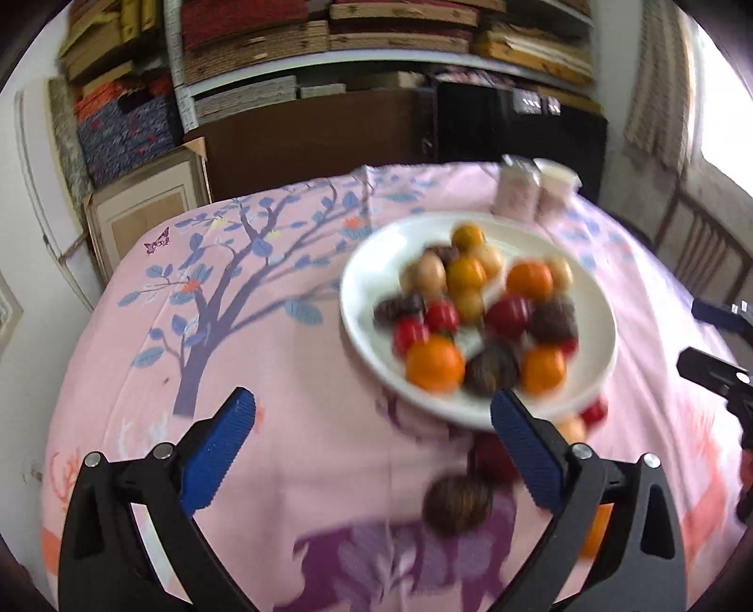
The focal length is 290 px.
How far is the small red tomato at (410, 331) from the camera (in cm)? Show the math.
Real size ≈ 2.7 cm
Edge pixels: (392, 345), (423, 323)
Apparent size = √((423 - 392)² + (345 - 323)²) = 38 px
Depth = focal length · real size / apparent size = 290 · 2.7 / 38 = 20.6 cm
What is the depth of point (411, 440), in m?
0.178
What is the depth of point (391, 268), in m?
0.288
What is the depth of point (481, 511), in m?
0.128
